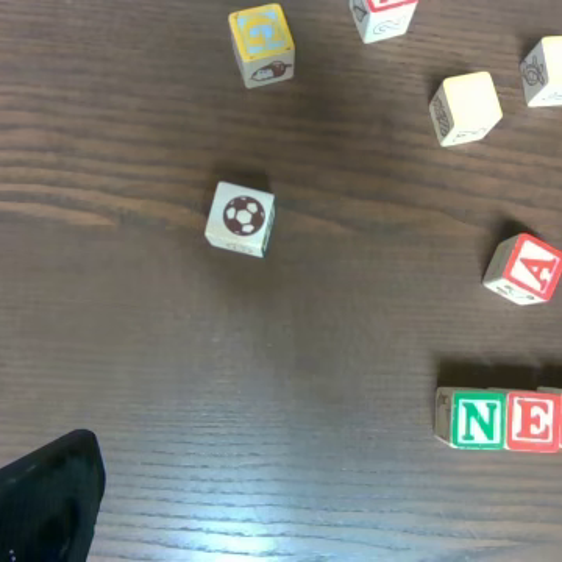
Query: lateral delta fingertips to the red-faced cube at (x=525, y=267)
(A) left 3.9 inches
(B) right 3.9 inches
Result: B
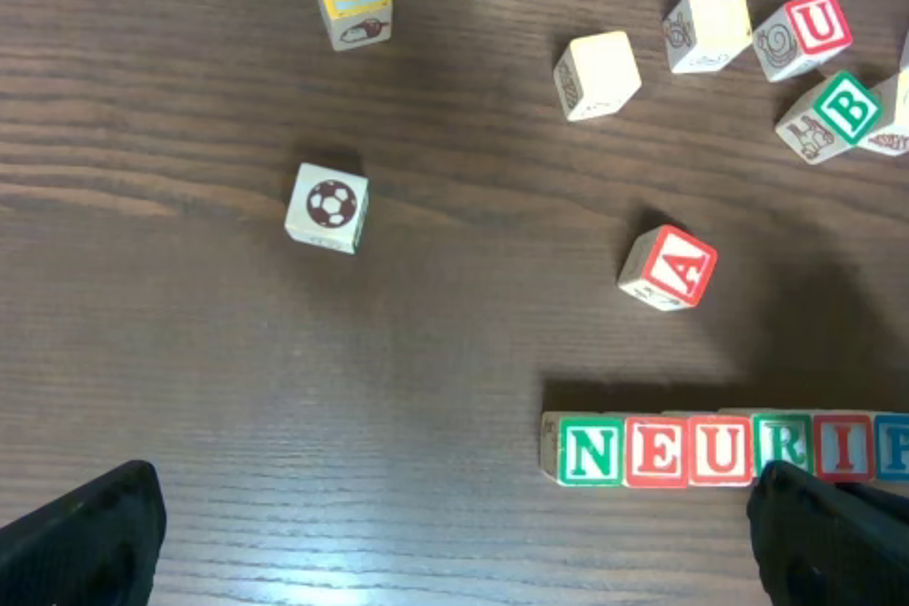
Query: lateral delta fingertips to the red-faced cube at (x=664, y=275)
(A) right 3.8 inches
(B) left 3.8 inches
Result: A
